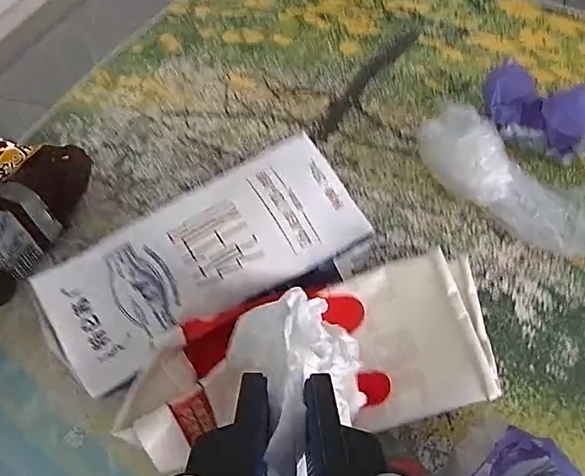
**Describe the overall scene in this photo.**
A black two-jawed gripper reaches in from the bottom edge over a surface printed with a grassy, yellow-flowered picture. Scattered on it are a white carton with dark printing, crumpled white and clear plastic, red and off-white packaging, and some purple pieces. A dark brown item with a label is partly visible at the left edge.

**Tell me the distance from the viewpoint to the spot at x=53, y=93.**
Its depth is about 1300 millimeters.

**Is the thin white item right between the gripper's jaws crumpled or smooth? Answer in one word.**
Crumpled

**Does the white plastic bag seen at x=300, y=337 or the spot at x=144, y=461 sit farther from the camera?**
The farther one is the spot at x=144, y=461.

**Which one is closer up, the spot at x=233, y=474 or the spot at x=126, y=262?**
The spot at x=233, y=474, it seems.

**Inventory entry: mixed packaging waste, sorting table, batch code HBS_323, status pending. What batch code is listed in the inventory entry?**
The batch code listed is HBS_323.

**The white plastic bag seen at x=300, y=337 from the spot at x=384, y=2, distance?**
Around 299 millimeters.

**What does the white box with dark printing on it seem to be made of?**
Cardboard or stiff paper

